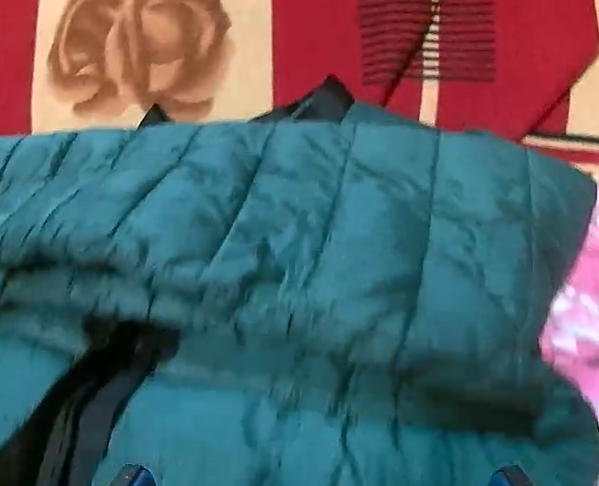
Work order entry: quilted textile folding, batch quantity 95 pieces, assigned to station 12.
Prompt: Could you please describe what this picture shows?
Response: The picture shows a folded teal quilted item with black straps or trim lying on a red and cream patterned fabric, with a pink patterned material partly visible at the right.

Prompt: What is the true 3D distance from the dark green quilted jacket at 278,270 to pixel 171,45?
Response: Estimated: 0.289 m.

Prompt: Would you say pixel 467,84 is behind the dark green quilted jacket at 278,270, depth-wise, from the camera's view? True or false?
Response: true

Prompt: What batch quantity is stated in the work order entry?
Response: 95 pieces

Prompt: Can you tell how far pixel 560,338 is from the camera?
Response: Close to 0.253 m.

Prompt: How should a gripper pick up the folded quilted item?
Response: Grasp several layers gently, keeping the fold together.

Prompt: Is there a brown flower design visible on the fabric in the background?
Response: Yes, a brown flower design is visible.

